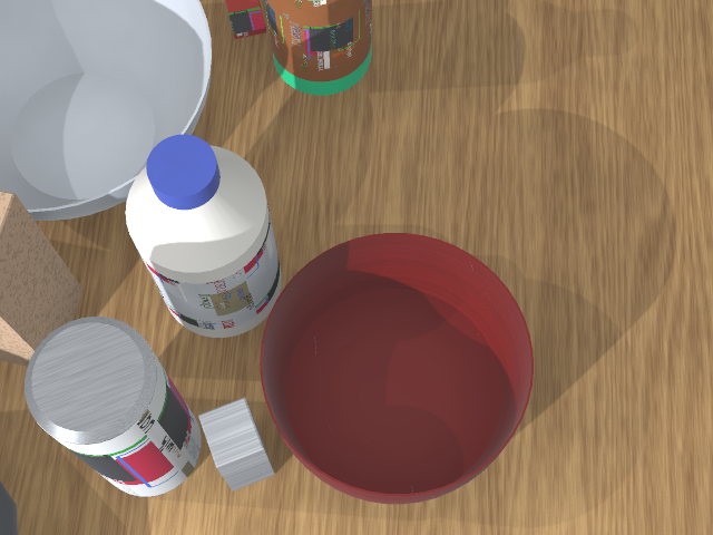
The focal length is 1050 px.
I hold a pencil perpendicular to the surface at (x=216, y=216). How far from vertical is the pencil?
54 deg
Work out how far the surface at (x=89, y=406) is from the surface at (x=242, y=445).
9 cm
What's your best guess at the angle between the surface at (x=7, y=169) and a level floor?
50 deg
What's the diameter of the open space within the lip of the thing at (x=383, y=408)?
13 cm
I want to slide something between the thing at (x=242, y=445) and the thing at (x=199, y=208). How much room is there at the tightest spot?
5 cm
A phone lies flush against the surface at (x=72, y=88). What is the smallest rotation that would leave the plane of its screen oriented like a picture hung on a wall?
90 deg
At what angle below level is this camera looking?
68 deg
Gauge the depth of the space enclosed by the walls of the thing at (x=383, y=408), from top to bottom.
6 cm
